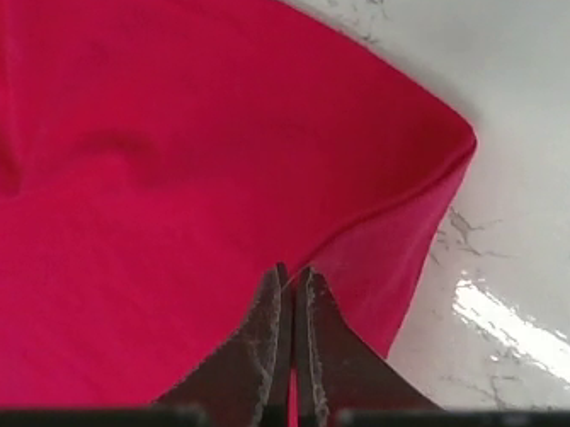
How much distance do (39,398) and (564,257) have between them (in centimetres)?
25.7

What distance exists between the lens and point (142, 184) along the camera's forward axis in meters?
0.270

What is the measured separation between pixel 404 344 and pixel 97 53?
162mm

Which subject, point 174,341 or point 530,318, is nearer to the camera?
point 530,318

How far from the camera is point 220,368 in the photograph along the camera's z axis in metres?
0.092

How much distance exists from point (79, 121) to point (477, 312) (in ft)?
0.567

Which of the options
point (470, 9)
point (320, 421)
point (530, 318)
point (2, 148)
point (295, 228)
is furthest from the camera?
point (2, 148)

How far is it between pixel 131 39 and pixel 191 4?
30 mm

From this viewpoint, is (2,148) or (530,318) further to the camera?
(2,148)

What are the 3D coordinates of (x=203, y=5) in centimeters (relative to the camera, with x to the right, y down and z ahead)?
(-2.9, -7.4, 23.5)

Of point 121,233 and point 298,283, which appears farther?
point 121,233

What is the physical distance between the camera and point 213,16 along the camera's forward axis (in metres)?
0.235

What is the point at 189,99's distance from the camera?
0.818 feet

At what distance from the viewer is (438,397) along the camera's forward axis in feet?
0.811

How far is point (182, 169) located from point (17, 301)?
12.1cm

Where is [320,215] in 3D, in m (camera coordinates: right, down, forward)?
(0.013, 0.001, 0.240)

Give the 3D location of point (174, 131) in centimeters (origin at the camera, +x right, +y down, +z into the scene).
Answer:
(-4.2, -3.1, 25.6)

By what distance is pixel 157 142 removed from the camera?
26.1cm

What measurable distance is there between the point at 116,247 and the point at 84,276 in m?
0.025

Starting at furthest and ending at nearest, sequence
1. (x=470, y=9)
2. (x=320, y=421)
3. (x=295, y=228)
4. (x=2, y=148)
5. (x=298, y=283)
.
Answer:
(x=2, y=148), (x=295, y=228), (x=470, y=9), (x=298, y=283), (x=320, y=421)

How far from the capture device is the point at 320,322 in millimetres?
111

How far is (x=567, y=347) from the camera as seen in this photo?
0.222 meters

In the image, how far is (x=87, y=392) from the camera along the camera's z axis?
320 millimetres
